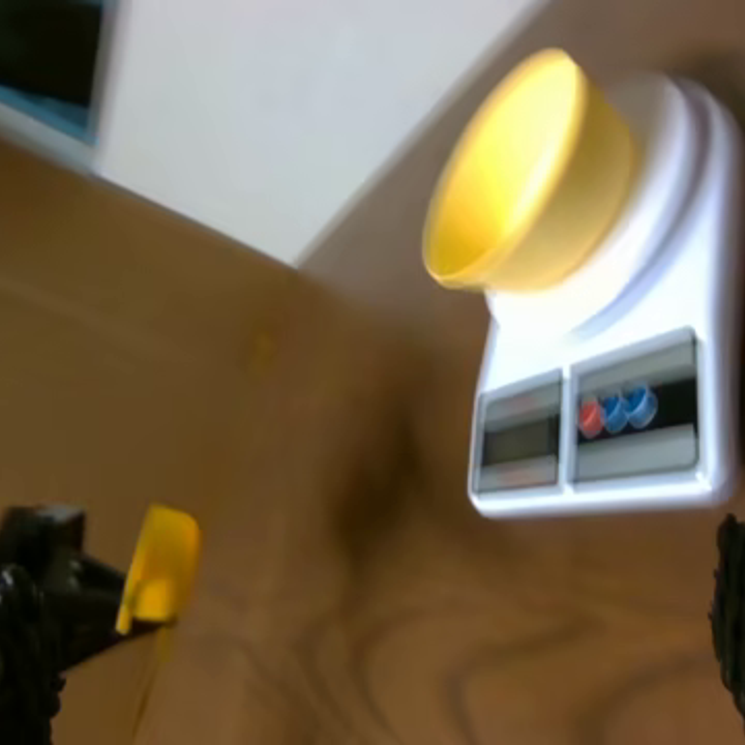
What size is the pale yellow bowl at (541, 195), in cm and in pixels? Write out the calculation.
True size ≈ 9.8 cm
Edge pixels: (465, 287), (597, 89)
Apparent size = √((597 − 465)² + (287 − 89)²) = 238 px
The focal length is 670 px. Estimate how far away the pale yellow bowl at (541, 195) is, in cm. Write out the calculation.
Depth = focal length × true size / apparent size = 670 × 9.8 / 238 = 27.6 cm
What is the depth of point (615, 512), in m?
0.282
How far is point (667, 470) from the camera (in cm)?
24.6
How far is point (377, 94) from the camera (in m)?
0.756
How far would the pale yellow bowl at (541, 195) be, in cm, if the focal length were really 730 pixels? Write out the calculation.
Depth = focal length × true size / apparent size = 730 × 9.8 / 238 = 30.1 cm
